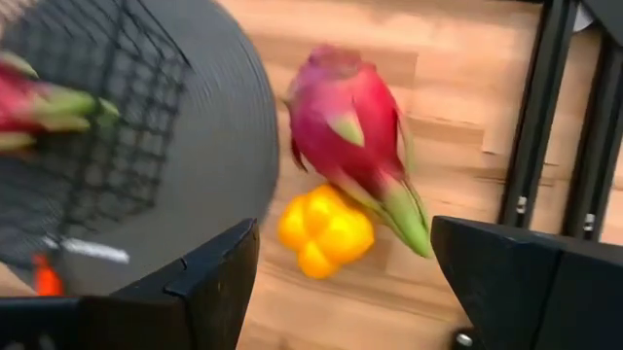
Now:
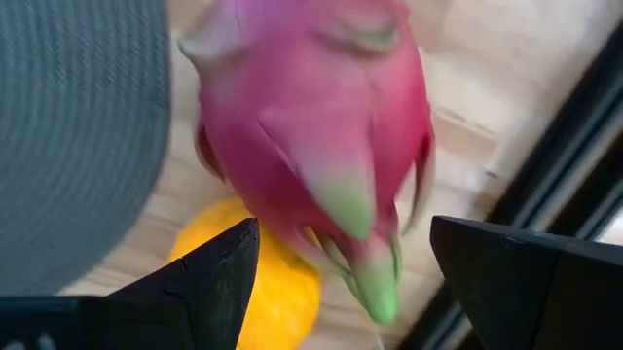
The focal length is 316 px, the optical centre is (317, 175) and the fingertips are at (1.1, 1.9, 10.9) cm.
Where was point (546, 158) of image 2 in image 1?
[526, 131]
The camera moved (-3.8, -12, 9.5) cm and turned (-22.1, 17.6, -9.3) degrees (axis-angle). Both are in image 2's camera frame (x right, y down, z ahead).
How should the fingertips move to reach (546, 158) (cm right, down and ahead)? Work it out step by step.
In image 1: (526, 131)
Lens distortion: small
Without the rotation = (526, 131) rotated by (22.1, -17.6, 9.3) degrees = (434, 37)
Disparity in y = 37 - 158 = -121 px
Pixels from centre = 37 - 175 = -138 px
Depth = (focal length * move down - pixels from centre * move ahead) / disparity = (316 * (-12) - (-138) * 9.5) / (-121) = (-3792 - (-1311)) / (-121) = -2481 / (-121) = 20.5 cm
Right of the camera: about 15.1 cm
Down from the camera: about -1.1 cm
Offset = (right, down, depth) - fingertips = (15.1, -1.1, 20.5) - (1.1, 1.9, 10.9) = (14.0, -3.0, 9.6) cm
Between the fingers? no
